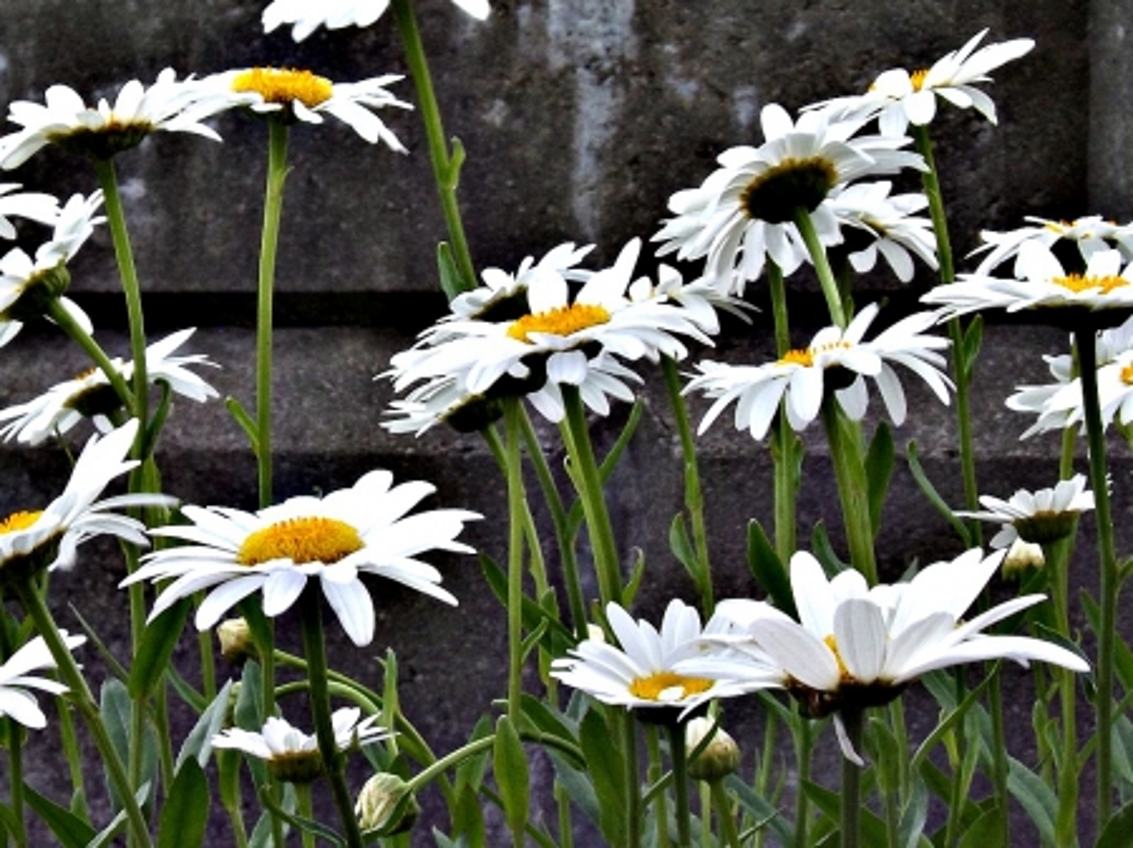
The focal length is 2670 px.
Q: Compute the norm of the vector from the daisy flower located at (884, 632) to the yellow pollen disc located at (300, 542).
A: 0.13 m
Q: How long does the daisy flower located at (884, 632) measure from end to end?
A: 0.07 m
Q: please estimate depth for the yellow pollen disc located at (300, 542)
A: 0.55 m
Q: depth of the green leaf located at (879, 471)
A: 0.67 m
